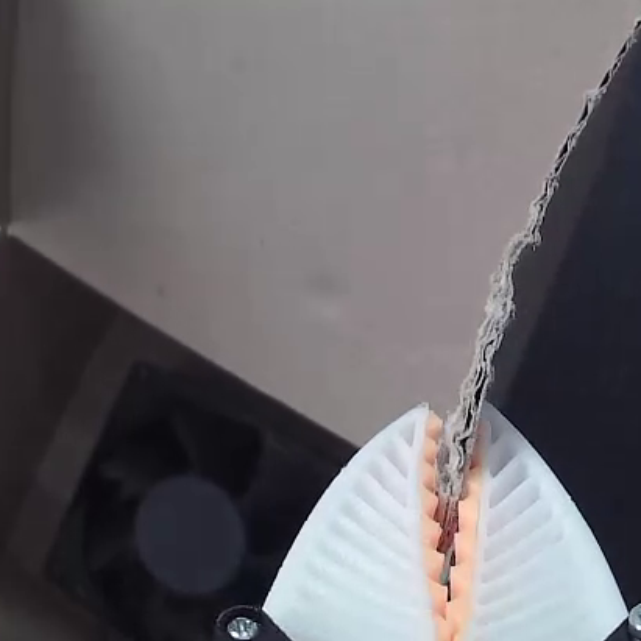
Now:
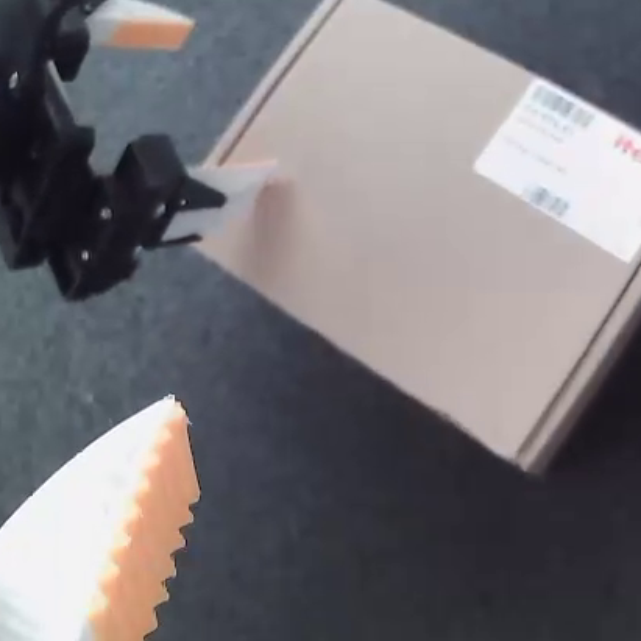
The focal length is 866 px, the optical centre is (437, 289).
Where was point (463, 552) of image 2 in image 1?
out of view
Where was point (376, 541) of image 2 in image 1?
out of view
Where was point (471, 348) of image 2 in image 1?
out of view
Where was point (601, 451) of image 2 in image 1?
out of view
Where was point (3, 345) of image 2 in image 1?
out of view
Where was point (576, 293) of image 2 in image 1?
out of view
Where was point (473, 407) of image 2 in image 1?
out of view
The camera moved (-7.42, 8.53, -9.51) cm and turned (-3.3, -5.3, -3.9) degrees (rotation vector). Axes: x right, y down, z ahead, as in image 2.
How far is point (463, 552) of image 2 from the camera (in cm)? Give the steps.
Same point in image 1: out of view, so can't triangulate
Estimated depth ≈ 37.4 cm
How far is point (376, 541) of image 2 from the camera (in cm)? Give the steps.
Same point in image 1: out of view, so can't triangulate
Estimated depth ≈ 38.2 cm
